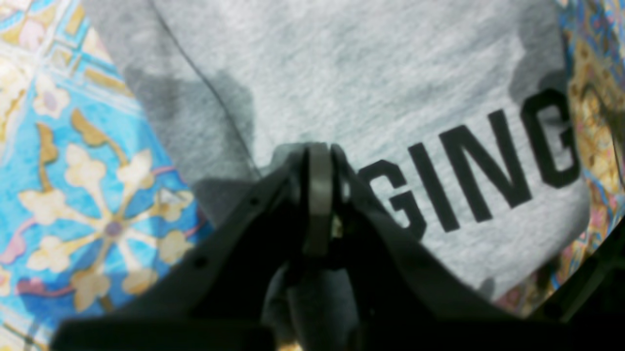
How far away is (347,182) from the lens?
3.70 inches

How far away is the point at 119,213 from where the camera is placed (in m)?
0.105

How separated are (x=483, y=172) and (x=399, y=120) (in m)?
0.063

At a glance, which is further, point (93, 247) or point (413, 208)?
point (413, 208)

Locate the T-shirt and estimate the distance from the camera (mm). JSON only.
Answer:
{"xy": [390, 73], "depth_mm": 141}

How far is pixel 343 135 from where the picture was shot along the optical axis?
0.136m

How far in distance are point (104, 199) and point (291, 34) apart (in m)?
0.107

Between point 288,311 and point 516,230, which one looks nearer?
point 288,311

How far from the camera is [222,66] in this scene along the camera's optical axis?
0.118 meters

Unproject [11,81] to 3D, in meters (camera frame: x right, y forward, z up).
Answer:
(-0.111, 0.093, 0.035)

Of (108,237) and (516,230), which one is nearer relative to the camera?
(108,237)

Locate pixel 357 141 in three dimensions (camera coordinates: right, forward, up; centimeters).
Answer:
(2.1, 13.8, 1.9)

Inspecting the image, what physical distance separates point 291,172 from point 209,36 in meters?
0.073

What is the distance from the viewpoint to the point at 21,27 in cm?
9.4

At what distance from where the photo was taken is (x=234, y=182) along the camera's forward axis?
4.62 inches

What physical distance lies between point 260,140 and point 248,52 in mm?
40

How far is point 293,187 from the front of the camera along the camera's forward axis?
0.310 feet

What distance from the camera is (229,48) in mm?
118
